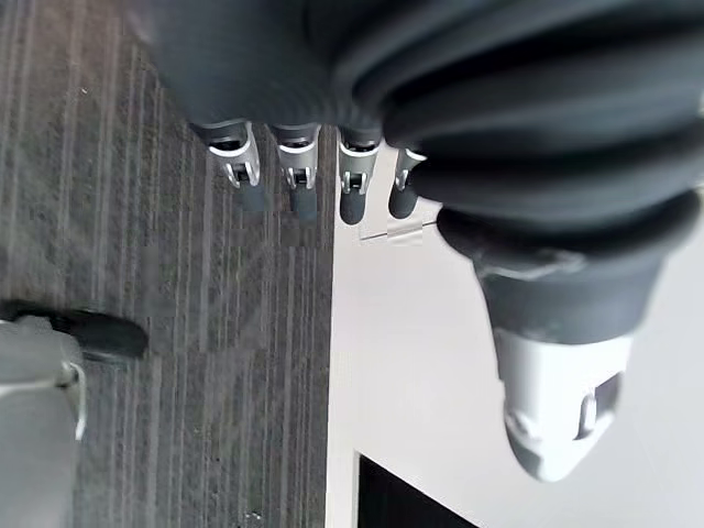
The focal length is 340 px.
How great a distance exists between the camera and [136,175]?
21.20 inches

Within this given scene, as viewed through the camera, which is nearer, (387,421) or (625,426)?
(625,426)

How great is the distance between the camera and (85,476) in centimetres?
49.5

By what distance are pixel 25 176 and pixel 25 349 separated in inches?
14.42

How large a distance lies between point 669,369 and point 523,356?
335 millimetres

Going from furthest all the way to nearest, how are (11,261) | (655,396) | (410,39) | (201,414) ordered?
(201,414), (11,261), (655,396), (410,39)

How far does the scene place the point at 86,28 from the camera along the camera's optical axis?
504mm

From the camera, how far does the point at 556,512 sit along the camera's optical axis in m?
0.356

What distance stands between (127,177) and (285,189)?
26.1 cm

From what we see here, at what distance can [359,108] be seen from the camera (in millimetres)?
69

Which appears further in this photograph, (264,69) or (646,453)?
(646,453)

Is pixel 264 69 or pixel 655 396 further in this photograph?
pixel 655 396

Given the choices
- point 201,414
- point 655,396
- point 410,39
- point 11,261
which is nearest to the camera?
point 410,39

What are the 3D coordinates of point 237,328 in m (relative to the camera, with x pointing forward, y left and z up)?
(0.619, 0.221, -0.081)

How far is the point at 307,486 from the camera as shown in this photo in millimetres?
689

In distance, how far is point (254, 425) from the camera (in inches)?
24.92

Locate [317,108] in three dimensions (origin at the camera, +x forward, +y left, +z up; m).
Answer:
(0.075, 0.009, 0.039)

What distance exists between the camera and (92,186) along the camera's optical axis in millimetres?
506

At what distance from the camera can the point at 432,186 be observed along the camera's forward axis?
0.208ft

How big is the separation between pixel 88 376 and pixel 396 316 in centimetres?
47.2

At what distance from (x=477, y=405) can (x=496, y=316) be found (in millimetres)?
422

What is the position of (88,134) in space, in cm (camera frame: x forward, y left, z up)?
(50.4, 40.0, 22.1)

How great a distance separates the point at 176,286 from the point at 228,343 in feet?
0.431
